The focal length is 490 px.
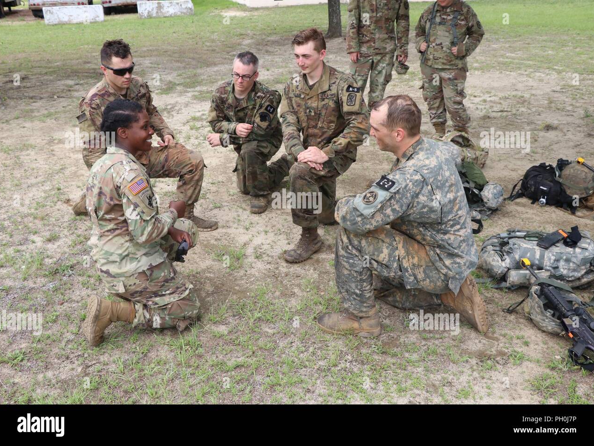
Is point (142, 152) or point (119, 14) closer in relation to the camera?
point (142, 152)

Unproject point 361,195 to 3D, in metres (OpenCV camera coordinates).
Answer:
(0.44, -0.19, 3.36)

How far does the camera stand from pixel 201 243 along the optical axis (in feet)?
16.6

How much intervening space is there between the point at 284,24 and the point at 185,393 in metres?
18.4

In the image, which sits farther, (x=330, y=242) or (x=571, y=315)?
(x=330, y=242)

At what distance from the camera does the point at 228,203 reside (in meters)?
5.89

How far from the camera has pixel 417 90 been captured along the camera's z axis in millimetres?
9743

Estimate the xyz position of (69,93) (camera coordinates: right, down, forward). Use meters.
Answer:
(-4.73, -2.69, 10.25)

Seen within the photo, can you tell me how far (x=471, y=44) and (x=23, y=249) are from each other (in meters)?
5.91

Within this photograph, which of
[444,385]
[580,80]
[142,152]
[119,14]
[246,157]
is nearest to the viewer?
[444,385]

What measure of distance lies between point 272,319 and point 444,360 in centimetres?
132

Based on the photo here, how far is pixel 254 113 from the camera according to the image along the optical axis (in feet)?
18.6

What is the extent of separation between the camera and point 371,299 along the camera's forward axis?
368 centimetres

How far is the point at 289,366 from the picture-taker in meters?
3.41

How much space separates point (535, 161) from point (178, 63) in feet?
30.8

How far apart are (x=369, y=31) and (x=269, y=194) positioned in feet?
9.91

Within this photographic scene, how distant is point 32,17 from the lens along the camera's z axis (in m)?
23.6

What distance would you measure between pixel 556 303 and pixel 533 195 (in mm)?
2388

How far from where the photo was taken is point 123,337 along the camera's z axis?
12.2 ft

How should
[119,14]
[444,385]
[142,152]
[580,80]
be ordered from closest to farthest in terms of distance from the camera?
1. [444,385]
2. [142,152]
3. [580,80]
4. [119,14]

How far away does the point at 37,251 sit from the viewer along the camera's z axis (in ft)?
16.0

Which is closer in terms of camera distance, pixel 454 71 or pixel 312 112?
pixel 312 112

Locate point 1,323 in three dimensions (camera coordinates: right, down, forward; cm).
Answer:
(-233, 79, 389)
